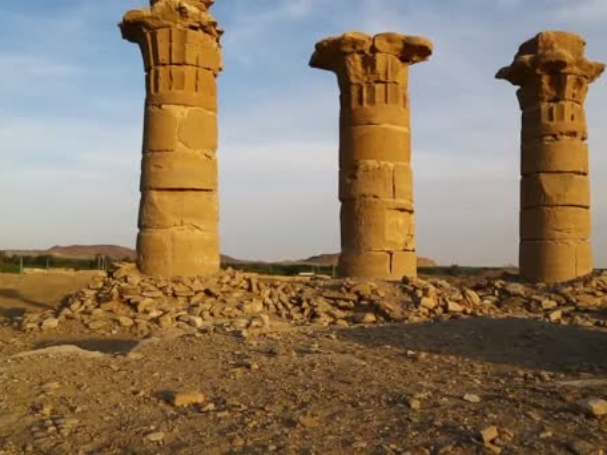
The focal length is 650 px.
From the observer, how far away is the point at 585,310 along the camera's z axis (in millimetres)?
13344

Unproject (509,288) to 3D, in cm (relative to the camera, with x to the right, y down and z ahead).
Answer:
(469, 138, 1485)

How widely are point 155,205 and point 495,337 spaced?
22.8ft

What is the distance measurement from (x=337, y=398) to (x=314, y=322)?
218 inches

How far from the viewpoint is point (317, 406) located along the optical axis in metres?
5.04

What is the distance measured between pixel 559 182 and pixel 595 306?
3.64 metres

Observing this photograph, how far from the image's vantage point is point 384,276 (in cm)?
1391

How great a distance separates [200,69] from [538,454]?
34.9ft

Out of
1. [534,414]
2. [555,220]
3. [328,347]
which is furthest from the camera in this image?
[555,220]

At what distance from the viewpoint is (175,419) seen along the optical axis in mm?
4832

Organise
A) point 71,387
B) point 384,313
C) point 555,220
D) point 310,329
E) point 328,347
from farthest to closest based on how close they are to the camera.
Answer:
point 555,220
point 384,313
point 310,329
point 328,347
point 71,387

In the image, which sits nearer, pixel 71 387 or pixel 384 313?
pixel 71 387

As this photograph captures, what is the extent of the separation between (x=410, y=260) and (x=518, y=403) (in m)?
9.53

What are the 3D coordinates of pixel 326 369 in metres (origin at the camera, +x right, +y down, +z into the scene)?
(0.22, 1.36, 6.26)

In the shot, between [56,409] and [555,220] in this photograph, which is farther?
[555,220]

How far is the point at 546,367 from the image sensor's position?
656cm

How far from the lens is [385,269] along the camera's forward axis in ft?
45.6

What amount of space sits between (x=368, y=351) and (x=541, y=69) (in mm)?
12136

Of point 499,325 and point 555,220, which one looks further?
point 555,220

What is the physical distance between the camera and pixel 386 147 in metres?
14.2

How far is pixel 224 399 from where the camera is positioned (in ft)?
17.4

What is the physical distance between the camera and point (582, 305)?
13.9 meters

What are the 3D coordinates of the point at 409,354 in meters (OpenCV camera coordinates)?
(1.14, 1.37, 7.03)
